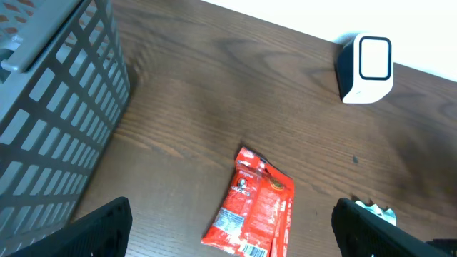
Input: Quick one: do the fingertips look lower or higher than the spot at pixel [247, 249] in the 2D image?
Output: Higher
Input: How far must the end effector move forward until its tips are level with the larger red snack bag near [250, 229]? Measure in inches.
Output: 7.3
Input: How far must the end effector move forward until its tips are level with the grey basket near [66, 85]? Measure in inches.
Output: 5.2
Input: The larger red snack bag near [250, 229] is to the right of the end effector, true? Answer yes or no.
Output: Yes
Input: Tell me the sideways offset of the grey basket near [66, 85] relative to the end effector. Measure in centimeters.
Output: left 14.8
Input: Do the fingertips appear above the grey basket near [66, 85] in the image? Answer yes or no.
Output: No
